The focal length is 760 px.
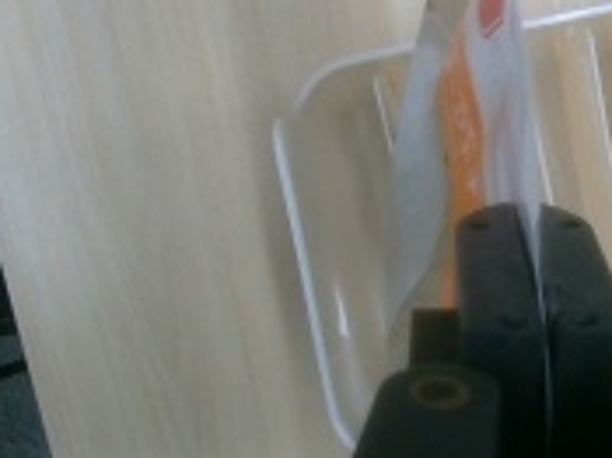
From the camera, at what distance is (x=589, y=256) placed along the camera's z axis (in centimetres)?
9.2

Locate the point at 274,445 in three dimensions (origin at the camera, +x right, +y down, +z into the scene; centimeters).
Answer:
(-1.2, 10.0, 36.0)

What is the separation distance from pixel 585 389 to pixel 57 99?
317mm

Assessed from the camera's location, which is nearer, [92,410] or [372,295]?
[372,295]

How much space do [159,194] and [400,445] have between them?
0.30 m

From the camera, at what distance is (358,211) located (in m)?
0.34

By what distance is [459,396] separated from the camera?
7.1 centimetres

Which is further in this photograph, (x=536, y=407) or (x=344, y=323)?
(x=344, y=323)

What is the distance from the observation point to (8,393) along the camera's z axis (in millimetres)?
1010

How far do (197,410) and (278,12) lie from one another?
0.18 m

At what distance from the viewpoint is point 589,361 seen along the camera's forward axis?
7.5 centimetres

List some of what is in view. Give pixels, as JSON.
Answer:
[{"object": "thin film", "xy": [459, 57]}]

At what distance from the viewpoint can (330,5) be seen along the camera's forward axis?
33.4cm

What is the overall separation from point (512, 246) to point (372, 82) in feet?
0.75

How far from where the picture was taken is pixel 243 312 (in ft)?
1.16

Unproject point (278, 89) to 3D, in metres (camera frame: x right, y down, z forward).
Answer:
(-0.011, -0.062, 0.342)

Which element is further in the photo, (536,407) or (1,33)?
(1,33)

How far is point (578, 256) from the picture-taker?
0.303 feet
